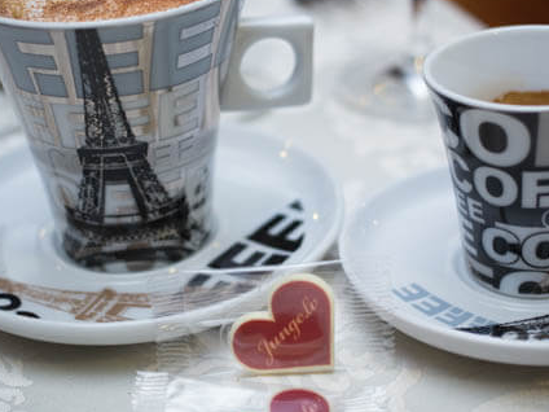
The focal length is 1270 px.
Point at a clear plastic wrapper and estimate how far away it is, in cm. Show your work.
Location: (241, 390)
Edges: (132, 393), (394, 349)
Size in the image = √((394 − 132)² + (393 − 349)²) = 266 px
Physical size ≈ 7.6 cm
Distance from the camera = focal length × physical size ÷ size in the image = 1270 × 7.6 ÷ 266 = 36.3 cm
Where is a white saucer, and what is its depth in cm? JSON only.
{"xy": [48, 285], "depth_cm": 41.5}
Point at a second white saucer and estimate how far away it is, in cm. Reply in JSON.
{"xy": [534, 328], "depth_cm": 37.3}
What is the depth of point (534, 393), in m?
0.362
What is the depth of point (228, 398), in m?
0.359
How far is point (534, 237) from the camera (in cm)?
38.1
